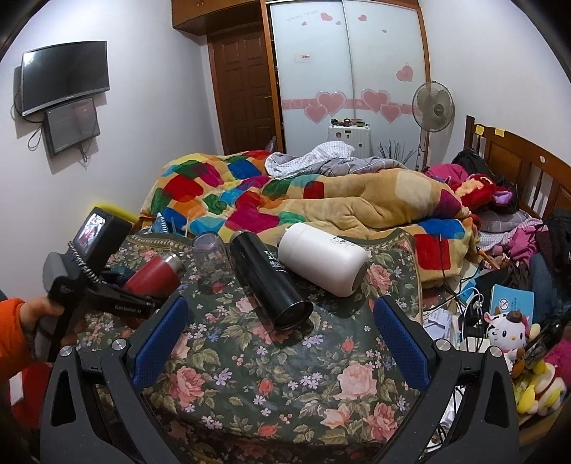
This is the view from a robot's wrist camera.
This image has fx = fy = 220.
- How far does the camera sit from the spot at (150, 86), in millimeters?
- 1413 millimeters
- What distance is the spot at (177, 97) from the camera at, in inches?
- 72.6 inches
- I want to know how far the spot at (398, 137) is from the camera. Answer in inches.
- 70.1 inches
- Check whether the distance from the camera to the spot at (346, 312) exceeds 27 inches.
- no
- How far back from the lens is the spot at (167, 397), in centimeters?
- 22.2 centimeters
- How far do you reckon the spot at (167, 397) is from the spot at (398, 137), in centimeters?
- 237.8 centimeters
